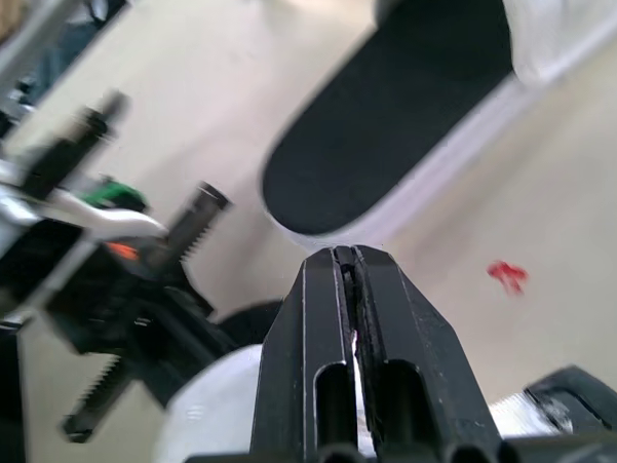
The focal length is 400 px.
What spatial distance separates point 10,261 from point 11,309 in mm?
21

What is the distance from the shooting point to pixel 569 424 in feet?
0.324

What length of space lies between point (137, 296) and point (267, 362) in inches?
4.86

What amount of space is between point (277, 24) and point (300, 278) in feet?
0.943

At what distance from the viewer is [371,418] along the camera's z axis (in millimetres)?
64

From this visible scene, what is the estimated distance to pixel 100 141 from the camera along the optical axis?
0.157 m

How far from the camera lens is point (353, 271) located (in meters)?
0.086

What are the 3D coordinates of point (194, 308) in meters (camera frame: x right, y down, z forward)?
(-0.048, 0.033, 0.169)

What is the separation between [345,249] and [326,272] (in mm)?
14

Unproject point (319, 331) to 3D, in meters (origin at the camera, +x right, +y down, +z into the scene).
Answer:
(0.002, 0.017, 0.066)

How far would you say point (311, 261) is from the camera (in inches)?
3.46

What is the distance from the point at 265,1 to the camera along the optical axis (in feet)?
1.117

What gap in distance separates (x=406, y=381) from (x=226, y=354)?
0.100 meters

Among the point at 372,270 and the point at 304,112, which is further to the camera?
the point at 304,112

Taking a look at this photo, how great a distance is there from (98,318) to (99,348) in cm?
1.2

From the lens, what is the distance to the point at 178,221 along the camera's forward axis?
7.31 inches

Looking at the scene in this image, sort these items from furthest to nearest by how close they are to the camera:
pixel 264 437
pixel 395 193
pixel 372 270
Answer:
1. pixel 395 193
2. pixel 372 270
3. pixel 264 437

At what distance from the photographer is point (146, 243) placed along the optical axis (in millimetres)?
187

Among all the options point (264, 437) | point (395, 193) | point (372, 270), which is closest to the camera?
point (264, 437)

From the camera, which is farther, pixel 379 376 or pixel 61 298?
pixel 61 298

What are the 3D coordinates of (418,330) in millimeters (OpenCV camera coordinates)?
(18, 16, 66)

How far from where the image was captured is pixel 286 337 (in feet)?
0.223

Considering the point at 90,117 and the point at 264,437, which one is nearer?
the point at 264,437
